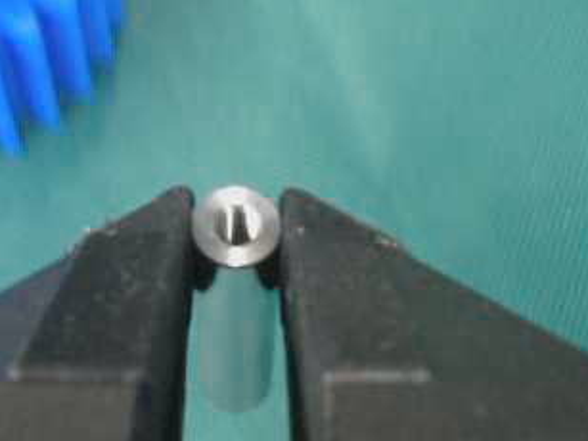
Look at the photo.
(1) Determine whether the spot at pixel 441,434 is located at a distance greater than 40mm from the camera. (Y/N)
Solution: Y
(2) Which is closest to the camera between the spot at pixel 113,35 and the shaft near 238,219?
Solution: shaft near 238,219
(3) camera to the spot at pixel 353,186 distance pls
I need it in mm. Roughly is fine.
Solution: 243
(4) how far is the spot at pixel 353,186 from the shaft near 238,219 in real life
I need it in mm. Roughly is fine.
Solution: 102
